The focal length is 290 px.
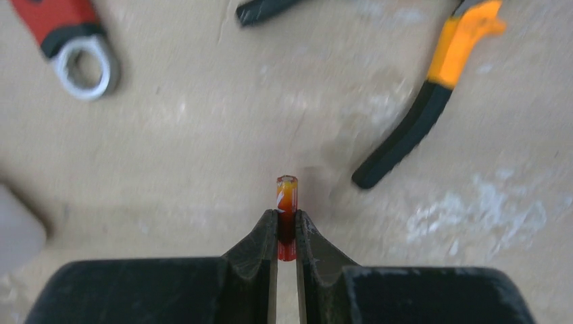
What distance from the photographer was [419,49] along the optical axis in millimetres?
134

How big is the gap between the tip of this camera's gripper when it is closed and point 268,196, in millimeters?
22

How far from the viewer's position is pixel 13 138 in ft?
0.579

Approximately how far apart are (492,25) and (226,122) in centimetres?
12.8

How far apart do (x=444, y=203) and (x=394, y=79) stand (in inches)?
2.73

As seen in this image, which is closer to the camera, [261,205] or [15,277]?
[261,205]

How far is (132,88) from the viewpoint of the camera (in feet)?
0.517

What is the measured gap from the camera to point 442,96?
12.6 cm

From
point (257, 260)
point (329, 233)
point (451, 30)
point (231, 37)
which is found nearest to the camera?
point (257, 260)

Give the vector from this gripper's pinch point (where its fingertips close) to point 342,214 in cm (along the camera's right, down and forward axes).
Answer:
(3.0, 0.1, 1.3)

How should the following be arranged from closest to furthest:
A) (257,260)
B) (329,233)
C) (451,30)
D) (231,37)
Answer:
(257,260) → (451,30) → (231,37) → (329,233)

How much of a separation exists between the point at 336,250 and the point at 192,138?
0.349 ft

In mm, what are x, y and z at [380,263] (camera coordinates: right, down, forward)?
(51, 56, 167)

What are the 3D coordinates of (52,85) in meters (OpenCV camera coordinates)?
(-0.135, -0.046, 0.164)

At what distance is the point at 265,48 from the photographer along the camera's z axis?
14.3 centimetres

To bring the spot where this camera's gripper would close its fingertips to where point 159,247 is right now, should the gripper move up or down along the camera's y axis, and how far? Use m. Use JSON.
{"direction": "down", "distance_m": 0.025}

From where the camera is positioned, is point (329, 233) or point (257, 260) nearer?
point (257, 260)

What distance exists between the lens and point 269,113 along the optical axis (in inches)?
5.97

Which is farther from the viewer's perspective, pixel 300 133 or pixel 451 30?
pixel 300 133

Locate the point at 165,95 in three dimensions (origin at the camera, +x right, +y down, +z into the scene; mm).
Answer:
(-68, -38, 156)

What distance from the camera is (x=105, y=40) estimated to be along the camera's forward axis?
0.152 meters

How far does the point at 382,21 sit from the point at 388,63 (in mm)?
19

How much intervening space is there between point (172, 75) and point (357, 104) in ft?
0.317

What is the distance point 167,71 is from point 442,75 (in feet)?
0.435

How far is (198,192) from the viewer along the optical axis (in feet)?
0.556

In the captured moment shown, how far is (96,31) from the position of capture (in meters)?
0.146

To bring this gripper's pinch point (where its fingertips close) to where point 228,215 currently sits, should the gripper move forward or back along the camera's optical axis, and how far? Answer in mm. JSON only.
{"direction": "forward", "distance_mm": 23}
